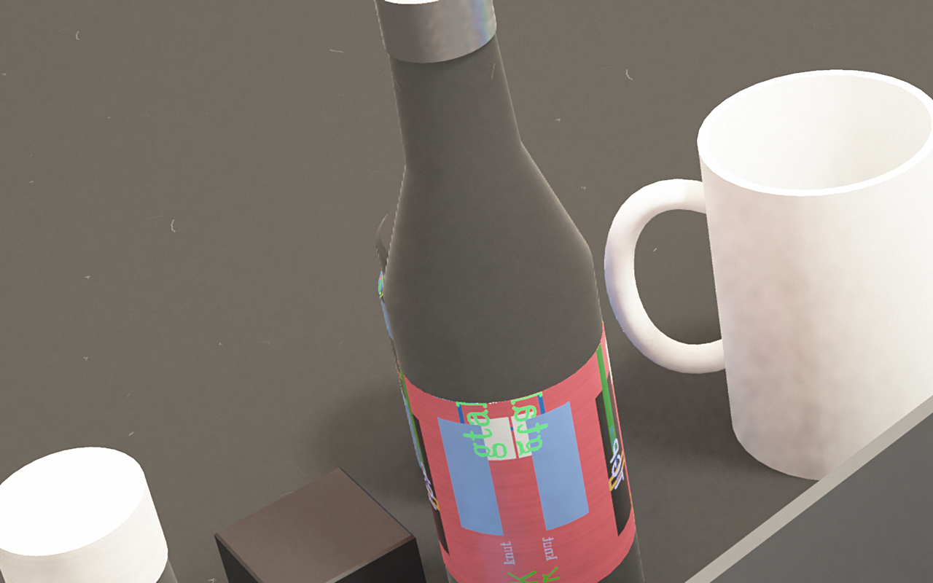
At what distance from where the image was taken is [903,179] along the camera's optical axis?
2.111ft

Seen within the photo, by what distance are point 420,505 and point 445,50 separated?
238mm

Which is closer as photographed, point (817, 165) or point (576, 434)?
point (576, 434)

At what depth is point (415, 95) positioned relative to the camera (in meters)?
0.545

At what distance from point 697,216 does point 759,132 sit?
146mm

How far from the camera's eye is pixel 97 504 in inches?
14.95

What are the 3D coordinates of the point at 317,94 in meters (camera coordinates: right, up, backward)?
(-0.071, 0.093, -0.993)

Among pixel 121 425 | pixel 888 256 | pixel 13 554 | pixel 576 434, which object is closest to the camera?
pixel 13 554

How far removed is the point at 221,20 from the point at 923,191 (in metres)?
0.514

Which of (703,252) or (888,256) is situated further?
(703,252)

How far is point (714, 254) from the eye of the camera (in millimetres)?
688

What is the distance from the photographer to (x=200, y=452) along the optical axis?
77.6cm

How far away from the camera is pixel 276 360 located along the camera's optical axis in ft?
2.680

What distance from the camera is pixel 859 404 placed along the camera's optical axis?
684mm

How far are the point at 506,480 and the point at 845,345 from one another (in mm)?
139

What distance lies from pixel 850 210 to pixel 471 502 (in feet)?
0.490

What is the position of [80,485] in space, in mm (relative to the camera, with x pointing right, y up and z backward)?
(-71, -36, -385)

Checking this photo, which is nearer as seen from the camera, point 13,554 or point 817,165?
point 13,554

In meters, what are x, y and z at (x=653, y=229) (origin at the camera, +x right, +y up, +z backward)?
(0.076, 0.025, -0.848)

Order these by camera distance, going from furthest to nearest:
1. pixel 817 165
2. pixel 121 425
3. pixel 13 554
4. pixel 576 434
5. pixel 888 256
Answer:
pixel 121 425 > pixel 817 165 > pixel 888 256 > pixel 576 434 > pixel 13 554

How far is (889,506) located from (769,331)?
147 mm

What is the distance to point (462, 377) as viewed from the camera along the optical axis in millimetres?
576

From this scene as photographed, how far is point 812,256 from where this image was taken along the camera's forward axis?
0.653 metres
